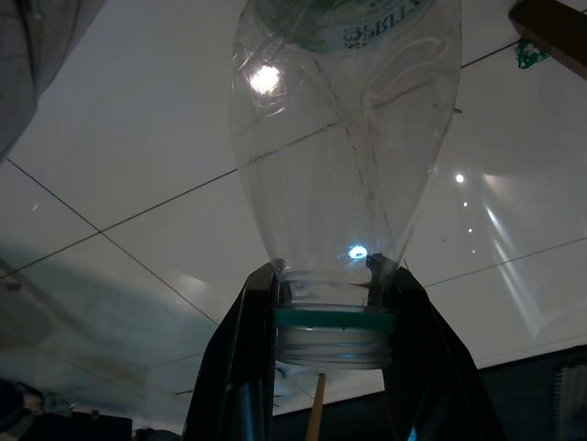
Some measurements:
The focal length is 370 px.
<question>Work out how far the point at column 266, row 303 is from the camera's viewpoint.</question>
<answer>8.6 centimetres</answer>
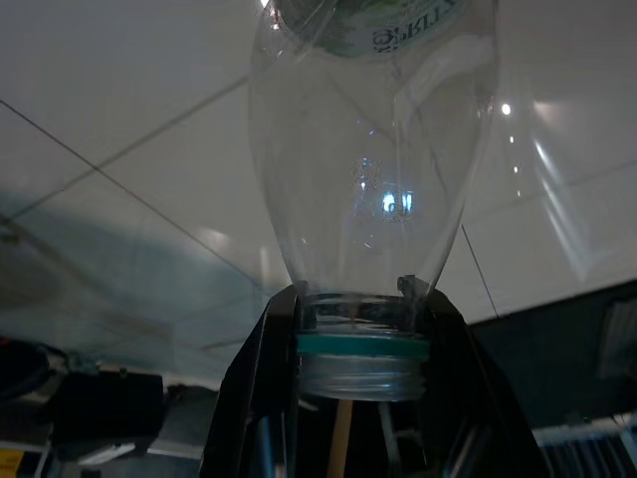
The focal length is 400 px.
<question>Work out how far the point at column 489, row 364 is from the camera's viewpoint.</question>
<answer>7.8 centimetres</answer>
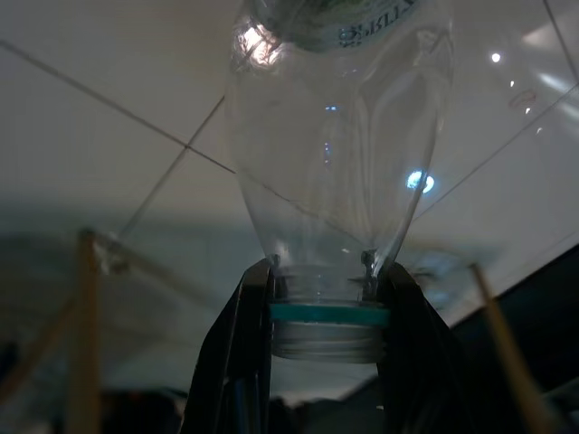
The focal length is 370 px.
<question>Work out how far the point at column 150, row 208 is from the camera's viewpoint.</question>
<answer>81.0 centimetres</answer>
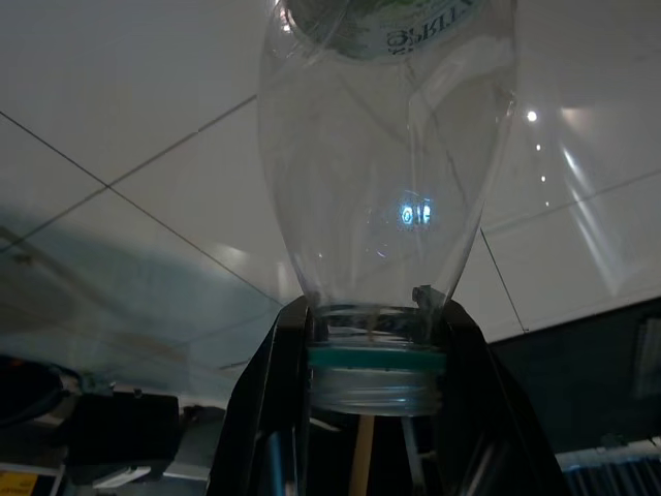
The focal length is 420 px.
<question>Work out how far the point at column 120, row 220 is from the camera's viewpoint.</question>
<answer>92.8 centimetres</answer>
